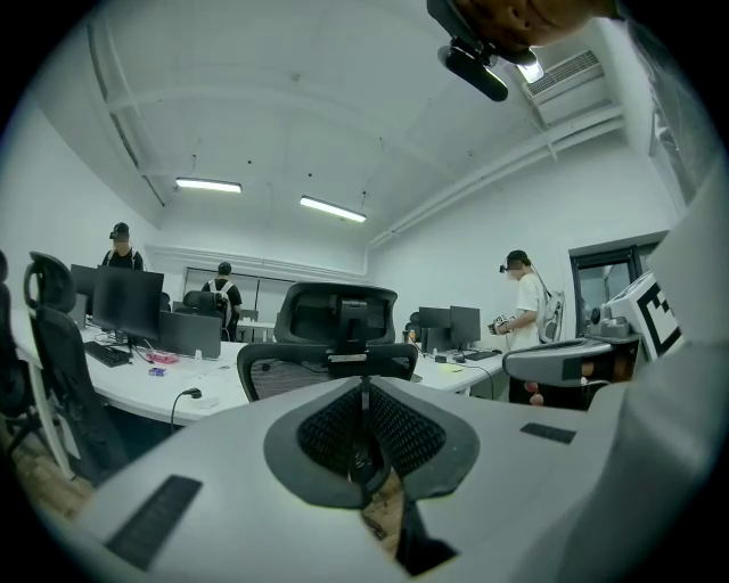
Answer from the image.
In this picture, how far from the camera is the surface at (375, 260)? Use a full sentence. The estimated depth of the surface at (375, 260) from the camera is 441.8 centimeters.
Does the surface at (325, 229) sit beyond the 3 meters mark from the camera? Yes.
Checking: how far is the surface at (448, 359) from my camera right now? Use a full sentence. From where the picture was taken, the surface at (448, 359) is about 130.0 centimeters away.
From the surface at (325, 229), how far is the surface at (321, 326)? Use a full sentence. The straight-line distance between the surface at (325, 229) and the surface at (321, 326) is 393.0 centimeters.
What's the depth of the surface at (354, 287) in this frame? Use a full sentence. The surface at (354, 287) appears at a camera distance of 37.8 centimeters.
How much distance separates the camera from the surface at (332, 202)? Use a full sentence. Looking through the camera, the surface at (332, 202) is about 338.1 centimeters away.
